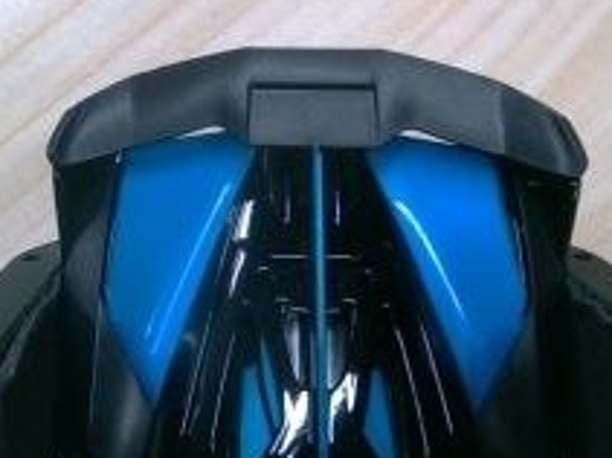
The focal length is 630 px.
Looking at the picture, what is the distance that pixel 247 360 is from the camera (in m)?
0.074

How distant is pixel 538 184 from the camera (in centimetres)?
8.0

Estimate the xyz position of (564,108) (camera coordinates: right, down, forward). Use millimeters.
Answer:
(49, -23, 127)

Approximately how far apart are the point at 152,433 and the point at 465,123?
0.170ft

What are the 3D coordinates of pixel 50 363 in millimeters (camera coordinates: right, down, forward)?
(-31, 16, 72)

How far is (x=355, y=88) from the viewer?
0.077 metres

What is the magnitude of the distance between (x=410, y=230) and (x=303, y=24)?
6.7 centimetres

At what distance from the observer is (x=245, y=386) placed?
0.073m

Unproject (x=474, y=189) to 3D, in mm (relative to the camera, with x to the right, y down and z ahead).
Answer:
(20, -5, 78)

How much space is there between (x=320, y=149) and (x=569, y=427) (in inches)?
1.79

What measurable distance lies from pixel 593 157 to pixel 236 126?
79 mm

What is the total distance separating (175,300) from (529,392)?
4.2 centimetres

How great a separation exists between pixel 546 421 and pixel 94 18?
107 millimetres

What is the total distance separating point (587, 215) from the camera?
12.0 cm

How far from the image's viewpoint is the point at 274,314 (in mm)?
76

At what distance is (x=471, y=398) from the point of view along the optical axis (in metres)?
0.073

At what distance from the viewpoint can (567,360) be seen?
0.263 feet

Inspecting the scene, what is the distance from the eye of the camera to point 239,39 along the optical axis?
0.411 feet
